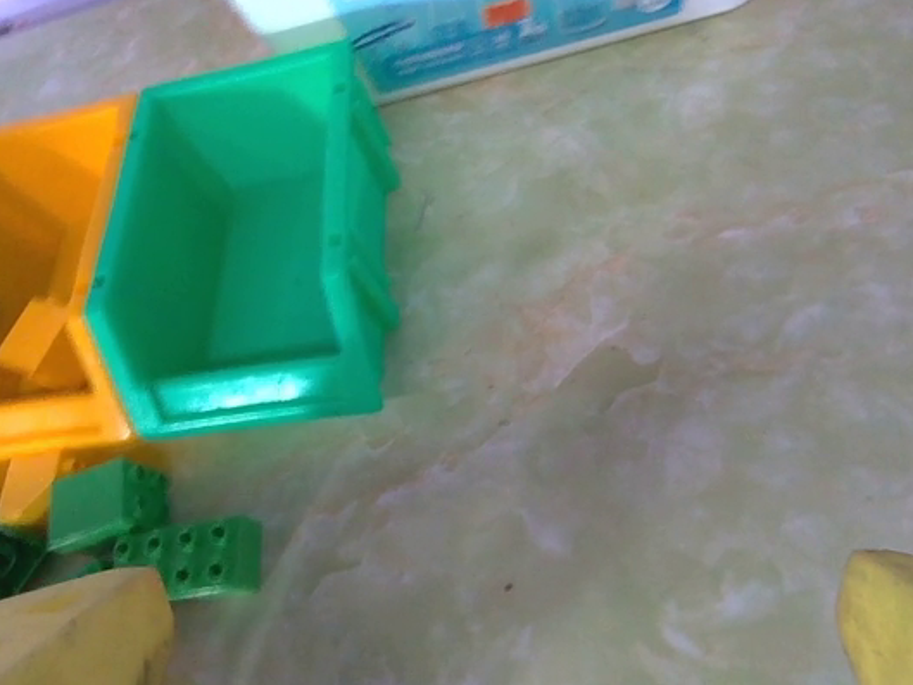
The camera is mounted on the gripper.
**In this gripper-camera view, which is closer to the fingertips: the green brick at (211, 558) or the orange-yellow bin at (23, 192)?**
The green brick.

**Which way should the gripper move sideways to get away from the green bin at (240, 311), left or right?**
Right.

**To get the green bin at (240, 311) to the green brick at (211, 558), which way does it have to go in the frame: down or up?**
Down.

